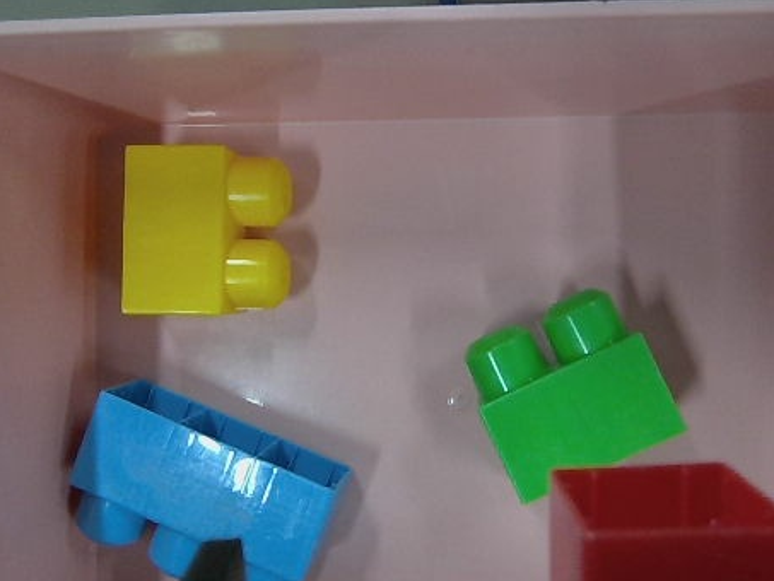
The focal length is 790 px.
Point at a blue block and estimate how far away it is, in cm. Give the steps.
Location: (164, 462)
Edges: (82, 445), (317, 546)
Span in the image = √((317 - 82)² + (546 - 445)²) = 256 px
Real span ≈ 9.4 cm
Distance = focal length · real span / span in the image = 790 · 9.4 / 256 = 29.0 cm
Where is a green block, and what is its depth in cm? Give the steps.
Location: (593, 410)
Edges: (487, 429), (649, 354)
Span in the image = √((649 - 487)² + (429 - 354)²) = 179 px
Real span ≈ 6.2 cm
Distance = focal length · real span / span in the image = 790 · 6.2 / 179 = 27.4 cm
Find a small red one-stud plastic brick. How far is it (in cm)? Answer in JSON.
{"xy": [677, 564], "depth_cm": 12.6}
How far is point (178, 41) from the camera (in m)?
0.223
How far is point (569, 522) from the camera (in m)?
0.143
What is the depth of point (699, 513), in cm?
15.1
